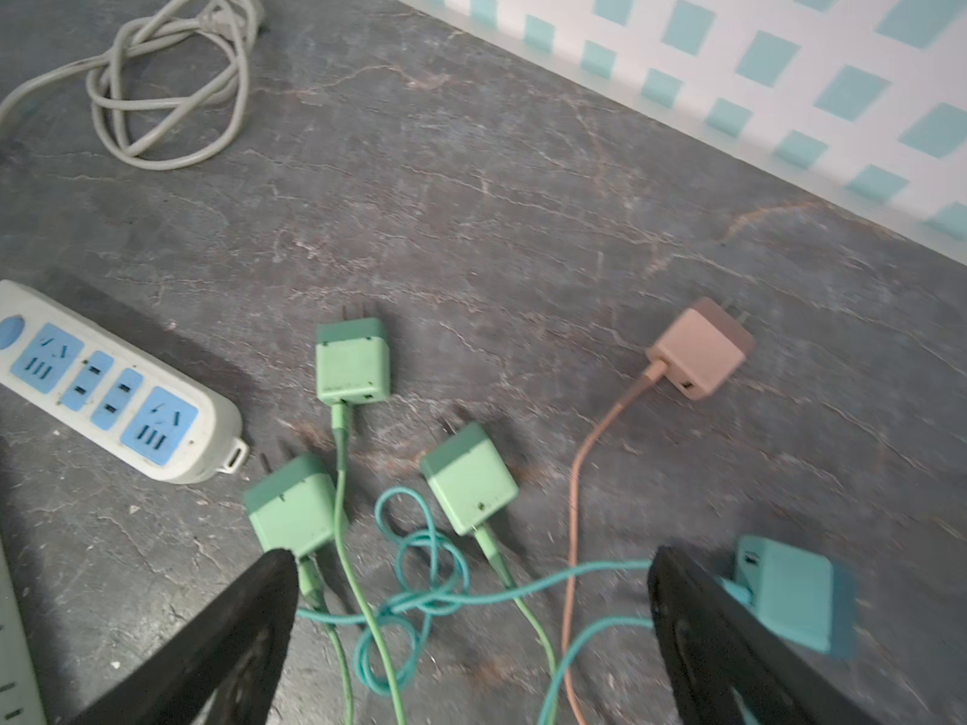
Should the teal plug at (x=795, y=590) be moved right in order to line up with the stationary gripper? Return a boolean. false
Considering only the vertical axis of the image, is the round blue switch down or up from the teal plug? up
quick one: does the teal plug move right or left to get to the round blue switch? left
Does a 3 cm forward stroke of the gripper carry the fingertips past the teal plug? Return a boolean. false
